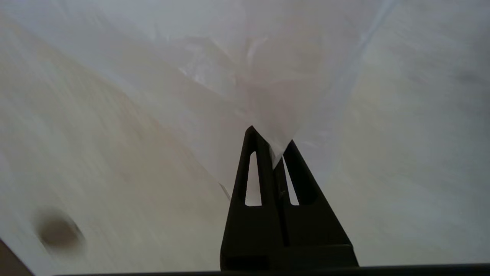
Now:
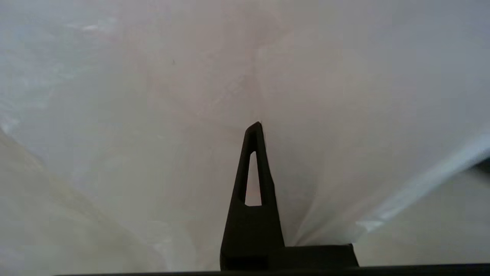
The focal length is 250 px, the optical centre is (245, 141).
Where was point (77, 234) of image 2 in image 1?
out of view
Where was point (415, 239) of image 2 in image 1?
out of view
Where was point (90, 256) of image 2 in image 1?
out of view
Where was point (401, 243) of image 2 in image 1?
out of view
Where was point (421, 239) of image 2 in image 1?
out of view
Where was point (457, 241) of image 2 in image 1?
out of view
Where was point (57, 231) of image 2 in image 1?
out of view
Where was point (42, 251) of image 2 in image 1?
out of view
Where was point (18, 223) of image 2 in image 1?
out of view
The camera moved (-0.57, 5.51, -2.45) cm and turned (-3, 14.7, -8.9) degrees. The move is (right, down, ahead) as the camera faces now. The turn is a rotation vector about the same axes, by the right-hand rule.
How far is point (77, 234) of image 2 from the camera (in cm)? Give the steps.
Match in image 1: out of view, so can't triangulate
Depth by eye ≈ 33.6 cm
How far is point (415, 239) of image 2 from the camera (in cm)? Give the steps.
Match in image 1: out of view, so can't triangulate
Depth by eye ≈ 44.3 cm
